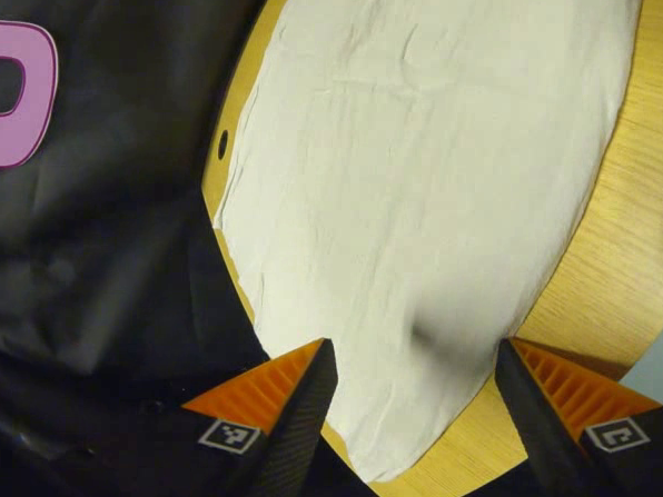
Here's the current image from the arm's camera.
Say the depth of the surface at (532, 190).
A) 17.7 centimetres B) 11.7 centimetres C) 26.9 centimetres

B

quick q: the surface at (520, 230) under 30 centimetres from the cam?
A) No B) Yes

B

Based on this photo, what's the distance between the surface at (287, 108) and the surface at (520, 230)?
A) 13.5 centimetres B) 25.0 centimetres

B

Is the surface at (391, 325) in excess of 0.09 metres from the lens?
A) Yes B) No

A

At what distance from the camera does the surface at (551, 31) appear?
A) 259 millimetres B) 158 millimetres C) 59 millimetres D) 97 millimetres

D

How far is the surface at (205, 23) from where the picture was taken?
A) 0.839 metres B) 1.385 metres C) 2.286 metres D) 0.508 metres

D

